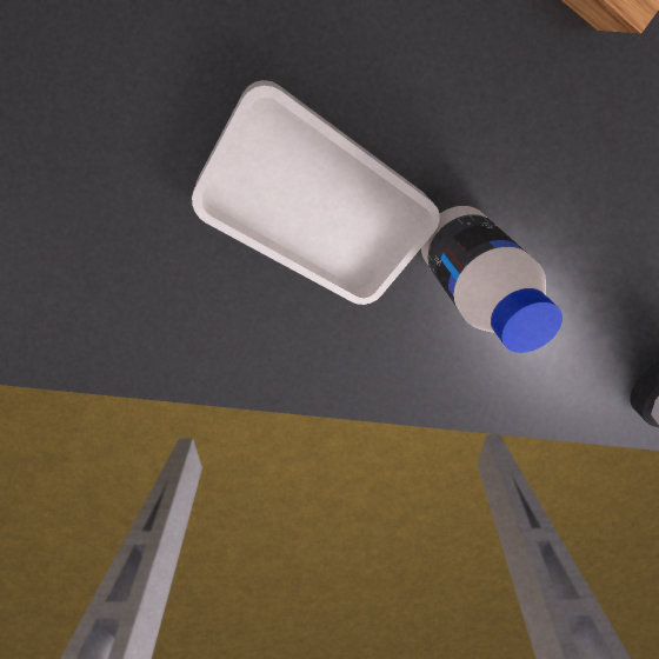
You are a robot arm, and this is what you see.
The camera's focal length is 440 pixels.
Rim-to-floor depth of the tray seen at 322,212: 14 millimeters
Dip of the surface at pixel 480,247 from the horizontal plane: 90°
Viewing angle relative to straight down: 37°
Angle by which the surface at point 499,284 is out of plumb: 28°
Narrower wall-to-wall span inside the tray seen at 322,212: 69 millimeters
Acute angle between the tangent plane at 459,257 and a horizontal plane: 90°
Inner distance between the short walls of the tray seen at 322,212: 120 millimeters
